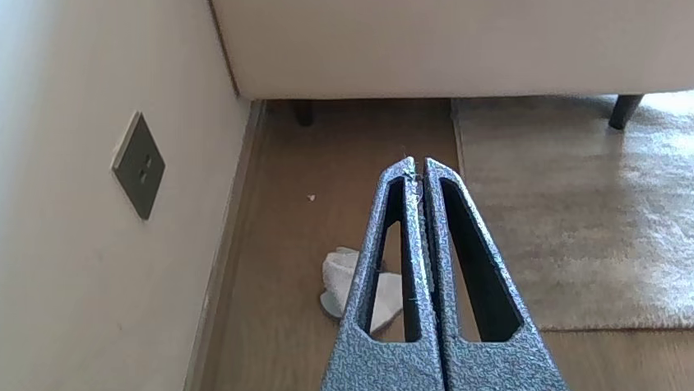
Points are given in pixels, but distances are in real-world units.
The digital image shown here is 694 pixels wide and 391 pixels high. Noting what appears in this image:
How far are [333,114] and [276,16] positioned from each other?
0.336 m

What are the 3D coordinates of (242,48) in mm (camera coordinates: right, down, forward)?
(-172, -239, 894)

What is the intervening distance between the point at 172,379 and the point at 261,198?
420 mm

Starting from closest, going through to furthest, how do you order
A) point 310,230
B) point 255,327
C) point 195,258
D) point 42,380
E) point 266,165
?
point 42,380 → point 195,258 → point 255,327 → point 310,230 → point 266,165

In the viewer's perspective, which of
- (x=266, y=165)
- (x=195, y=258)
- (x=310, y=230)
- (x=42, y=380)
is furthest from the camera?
(x=266, y=165)

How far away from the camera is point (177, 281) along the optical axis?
27.05 inches

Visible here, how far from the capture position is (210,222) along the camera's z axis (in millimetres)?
818

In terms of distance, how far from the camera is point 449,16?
0.834 m

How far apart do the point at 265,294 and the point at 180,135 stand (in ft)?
1.028

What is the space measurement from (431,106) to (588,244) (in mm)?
440

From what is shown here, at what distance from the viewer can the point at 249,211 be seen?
1.001 metres

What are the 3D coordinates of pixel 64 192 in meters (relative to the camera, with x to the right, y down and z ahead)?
(-0.231, -0.002, 0.449)

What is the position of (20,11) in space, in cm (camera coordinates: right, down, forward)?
(-23.6, -13.2, 40.0)

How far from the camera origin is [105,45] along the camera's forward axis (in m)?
0.521

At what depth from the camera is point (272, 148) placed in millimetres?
1105

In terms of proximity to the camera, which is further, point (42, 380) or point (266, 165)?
point (266, 165)

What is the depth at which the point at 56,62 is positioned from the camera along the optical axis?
0.443 metres

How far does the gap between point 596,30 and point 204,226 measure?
2.237 feet

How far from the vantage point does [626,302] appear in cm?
82.5

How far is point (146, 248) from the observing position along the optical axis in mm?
601

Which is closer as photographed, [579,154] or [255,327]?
[255,327]

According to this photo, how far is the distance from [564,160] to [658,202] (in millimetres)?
182

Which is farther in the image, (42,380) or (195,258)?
(195,258)
